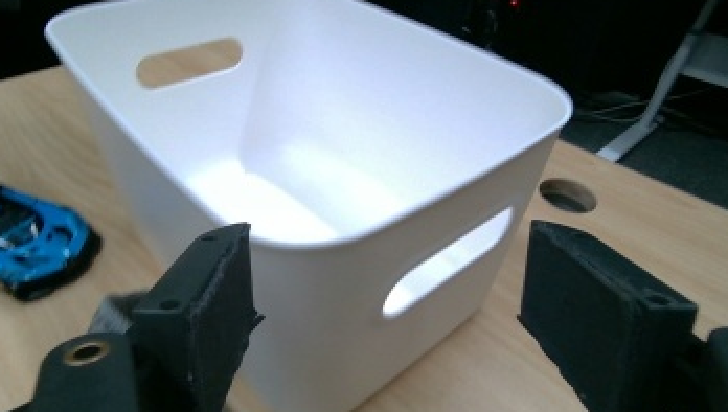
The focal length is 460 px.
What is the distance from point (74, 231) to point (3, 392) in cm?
11.4

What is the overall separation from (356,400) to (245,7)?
28.7 centimetres

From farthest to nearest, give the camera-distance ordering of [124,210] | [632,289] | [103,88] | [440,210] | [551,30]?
[551,30]
[124,210]
[103,88]
[440,210]
[632,289]

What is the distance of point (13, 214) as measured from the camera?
311 mm

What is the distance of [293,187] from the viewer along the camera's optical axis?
1.227 feet

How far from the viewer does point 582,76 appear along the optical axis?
1.838m

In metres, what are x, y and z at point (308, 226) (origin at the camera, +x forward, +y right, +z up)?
(0.343, -0.042, -0.016)

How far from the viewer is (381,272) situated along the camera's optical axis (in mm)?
171

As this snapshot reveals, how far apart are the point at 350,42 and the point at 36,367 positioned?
0.952ft

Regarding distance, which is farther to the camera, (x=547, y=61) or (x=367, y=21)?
(x=547, y=61)

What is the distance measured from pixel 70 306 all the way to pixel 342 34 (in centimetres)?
26.4

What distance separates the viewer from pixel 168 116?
0.337m

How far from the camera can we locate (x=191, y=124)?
1.159 ft

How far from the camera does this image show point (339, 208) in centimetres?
35.6

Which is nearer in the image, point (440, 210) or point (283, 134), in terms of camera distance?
point (440, 210)

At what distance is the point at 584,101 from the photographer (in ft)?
6.416

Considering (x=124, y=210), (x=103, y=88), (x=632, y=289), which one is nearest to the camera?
(x=632, y=289)

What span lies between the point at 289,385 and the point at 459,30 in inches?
73.98

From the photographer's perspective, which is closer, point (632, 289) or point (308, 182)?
point (632, 289)

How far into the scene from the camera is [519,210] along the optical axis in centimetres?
23.9

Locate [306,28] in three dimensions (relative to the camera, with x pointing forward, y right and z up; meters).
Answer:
(0.361, -0.046, 0.140)

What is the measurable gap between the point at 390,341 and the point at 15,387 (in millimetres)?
203

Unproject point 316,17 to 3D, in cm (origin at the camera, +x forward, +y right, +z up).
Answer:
(35.4, -3.7, 14.6)
